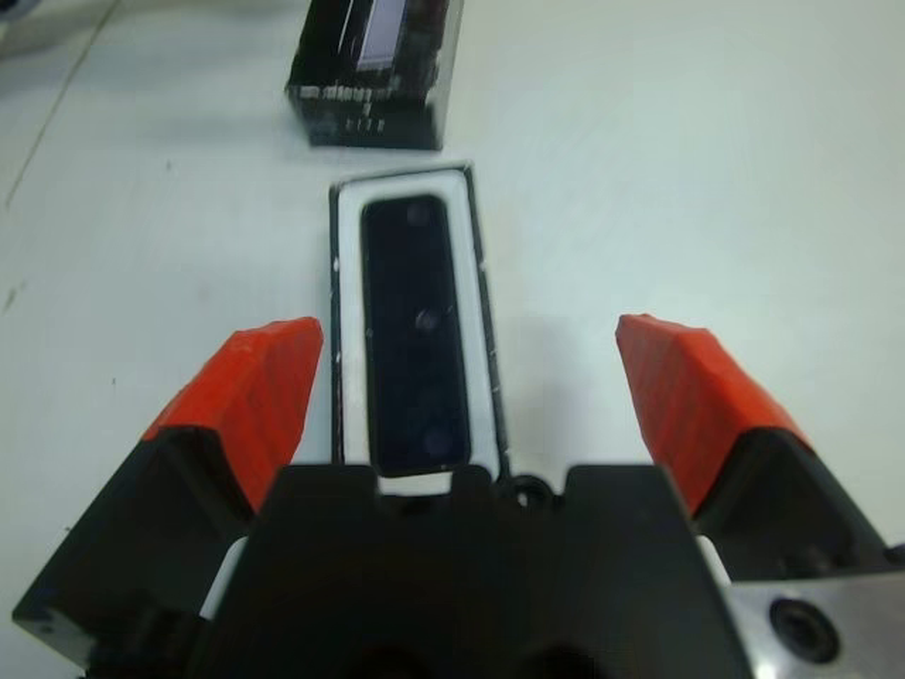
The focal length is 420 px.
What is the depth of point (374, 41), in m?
0.147
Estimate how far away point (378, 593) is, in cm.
4.6
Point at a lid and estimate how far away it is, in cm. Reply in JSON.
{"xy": [378, 72], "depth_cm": 14.3}
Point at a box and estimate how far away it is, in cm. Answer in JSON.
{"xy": [340, 324], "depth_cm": 12.6}
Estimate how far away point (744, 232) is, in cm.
15.0
